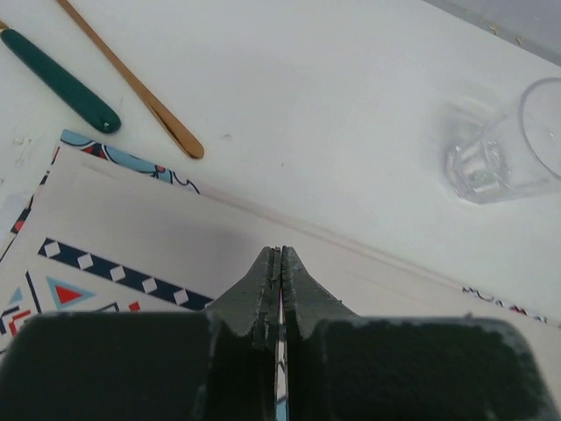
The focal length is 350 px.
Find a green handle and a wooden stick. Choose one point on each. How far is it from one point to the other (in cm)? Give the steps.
Green handle: at (68, 88), depth ≈ 19.9 cm
Wooden stick: at (184, 138), depth ≈ 21.3 cm
Gap in the image plane ≈ 6.9 cm
Depth gap = 21.3 - 19.9 = 1.4 cm
Distance = √(gap in the image plane² + depth gap²) = √(6.9² + 1.4²) = 7.0 cm
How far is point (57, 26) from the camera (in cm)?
21.4
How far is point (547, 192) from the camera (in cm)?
19.4
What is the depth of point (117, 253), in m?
0.191
